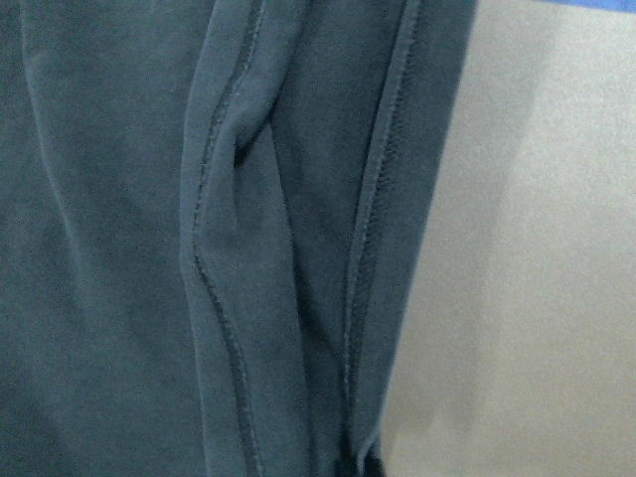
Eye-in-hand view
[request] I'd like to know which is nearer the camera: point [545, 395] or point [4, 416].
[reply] Weighing point [545, 395] against point [4, 416] for camera distance, the nearer is point [545, 395].
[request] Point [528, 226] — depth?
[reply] From the viewpoint of this photo, point [528, 226] is 6.5 in away.
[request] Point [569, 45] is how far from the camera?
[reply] From the viewpoint of this photo, point [569, 45] is 6.9 in away.
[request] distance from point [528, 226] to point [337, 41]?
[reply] distance from point [528, 226] to point [337, 41] is roughly 4.0 in
